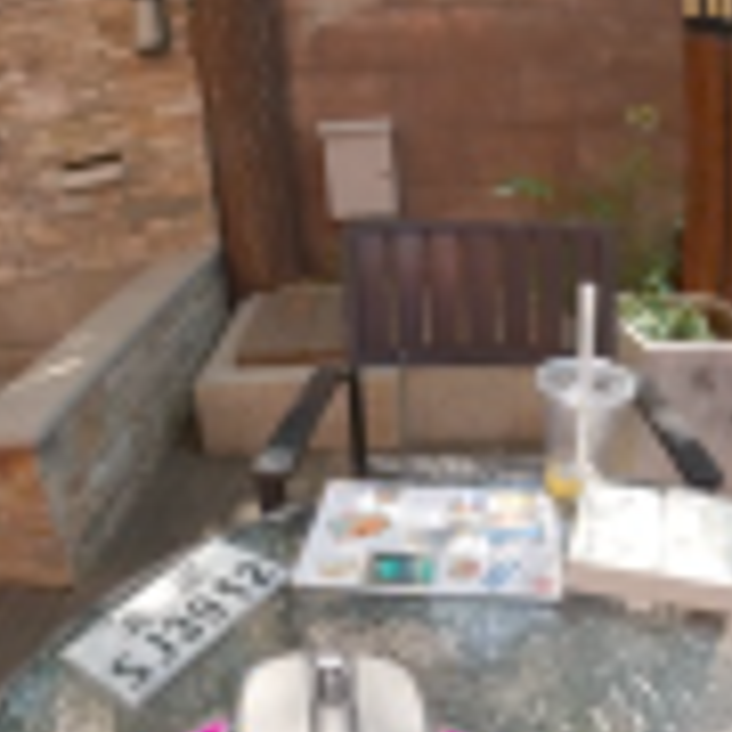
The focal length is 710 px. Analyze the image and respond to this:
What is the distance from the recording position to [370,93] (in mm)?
3197

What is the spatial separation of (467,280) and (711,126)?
4.281 ft

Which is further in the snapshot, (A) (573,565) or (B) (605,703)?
(A) (573,565)

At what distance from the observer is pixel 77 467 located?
68.39 inches

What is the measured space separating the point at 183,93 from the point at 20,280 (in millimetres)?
1272

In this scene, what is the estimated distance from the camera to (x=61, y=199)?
3195mm

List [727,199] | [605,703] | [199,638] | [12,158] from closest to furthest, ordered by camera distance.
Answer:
[605,703] → [199,638] → [727,199] → [12,158]

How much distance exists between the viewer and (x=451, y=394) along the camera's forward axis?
7.461 feet

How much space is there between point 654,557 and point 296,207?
3.07m

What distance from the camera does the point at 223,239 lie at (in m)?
3.21

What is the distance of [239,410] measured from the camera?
2.27 metres

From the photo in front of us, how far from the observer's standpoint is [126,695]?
0.42 meters

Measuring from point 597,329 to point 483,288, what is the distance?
0.21 metres

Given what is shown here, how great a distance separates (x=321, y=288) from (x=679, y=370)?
179.4cm

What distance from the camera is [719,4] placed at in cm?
180.1

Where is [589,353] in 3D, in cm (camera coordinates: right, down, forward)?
(19.6, -1.5, 60.6)

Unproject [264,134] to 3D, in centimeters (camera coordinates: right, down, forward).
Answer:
(-44.0, -105.3, 306.7)

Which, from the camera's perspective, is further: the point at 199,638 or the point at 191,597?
the point at 191,597

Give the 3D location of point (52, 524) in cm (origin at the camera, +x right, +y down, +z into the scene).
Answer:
(-76.9, 37.3, 160.0)

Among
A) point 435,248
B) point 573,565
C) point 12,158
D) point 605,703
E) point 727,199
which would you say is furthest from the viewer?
point 12,158

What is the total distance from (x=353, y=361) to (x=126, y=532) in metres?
1.01

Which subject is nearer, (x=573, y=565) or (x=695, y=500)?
(x=573, y=565)

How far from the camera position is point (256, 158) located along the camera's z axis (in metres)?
3.05
